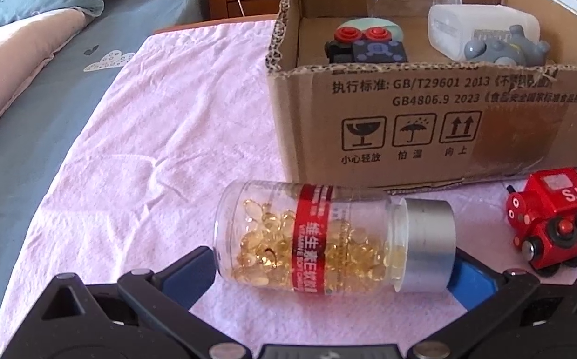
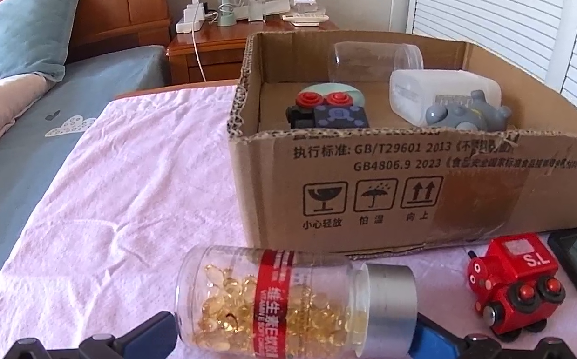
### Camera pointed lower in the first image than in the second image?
yes

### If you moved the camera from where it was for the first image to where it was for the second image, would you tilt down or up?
up

